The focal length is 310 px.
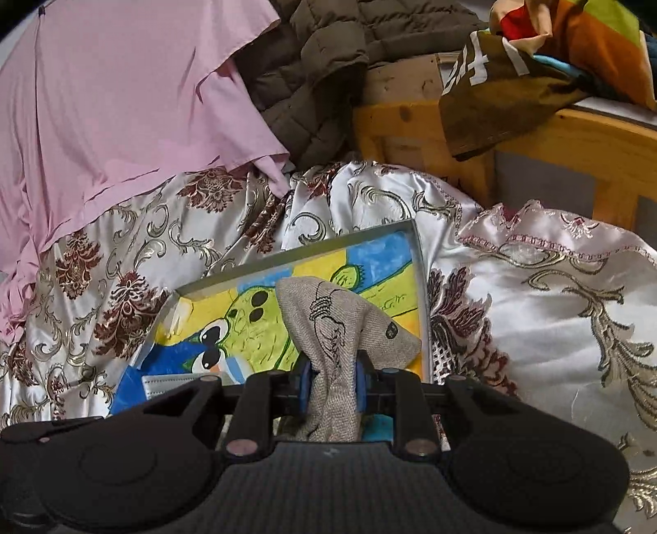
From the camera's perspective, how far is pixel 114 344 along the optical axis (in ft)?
1.32

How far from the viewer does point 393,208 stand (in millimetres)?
343

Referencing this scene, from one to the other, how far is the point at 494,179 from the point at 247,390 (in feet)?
1.13

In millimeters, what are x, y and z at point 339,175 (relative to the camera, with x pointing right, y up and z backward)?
(11, 168, -441)

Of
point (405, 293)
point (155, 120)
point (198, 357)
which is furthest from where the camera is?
point (155, 120)

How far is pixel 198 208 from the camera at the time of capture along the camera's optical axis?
0.51 meters

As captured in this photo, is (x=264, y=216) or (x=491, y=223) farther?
(x=264, y=216)

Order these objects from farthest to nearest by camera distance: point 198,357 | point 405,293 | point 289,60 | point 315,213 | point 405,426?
point 289,60, point 315,213, point 198,357, point 405,293, point 405,426

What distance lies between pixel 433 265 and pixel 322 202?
0.731 ft

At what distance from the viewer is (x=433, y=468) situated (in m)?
0.05

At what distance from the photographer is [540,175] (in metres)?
0.23

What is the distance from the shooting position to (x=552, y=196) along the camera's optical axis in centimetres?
23.1

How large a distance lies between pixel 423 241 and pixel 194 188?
1.466 ft

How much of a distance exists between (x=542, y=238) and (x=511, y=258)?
3.7 cm

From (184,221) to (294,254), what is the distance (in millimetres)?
287

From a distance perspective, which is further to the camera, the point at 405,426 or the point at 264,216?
the point at 264,216

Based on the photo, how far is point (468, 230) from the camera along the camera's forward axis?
0.940 feet

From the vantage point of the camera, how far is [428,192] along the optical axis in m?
0.32

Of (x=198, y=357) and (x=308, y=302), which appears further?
(x=198, y=357)

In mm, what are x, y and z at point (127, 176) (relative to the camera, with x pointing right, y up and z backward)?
(-531, 284, -622)

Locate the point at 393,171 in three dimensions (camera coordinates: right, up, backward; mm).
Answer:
(77, 145, -361)

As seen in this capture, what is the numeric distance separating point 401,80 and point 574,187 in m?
0.32

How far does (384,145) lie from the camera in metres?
0.47
